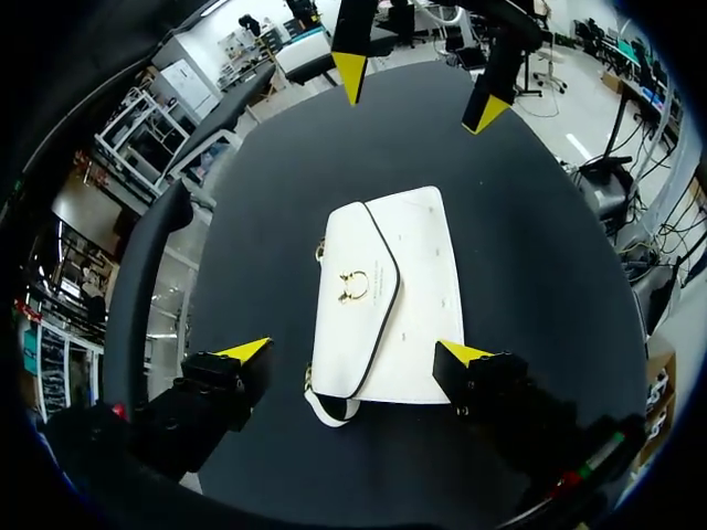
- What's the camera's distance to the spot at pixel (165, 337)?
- approximately 1618 mm
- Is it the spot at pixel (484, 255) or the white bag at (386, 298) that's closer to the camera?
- the white bag at (386, 298)
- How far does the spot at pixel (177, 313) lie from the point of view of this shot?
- approximately 1462 mm
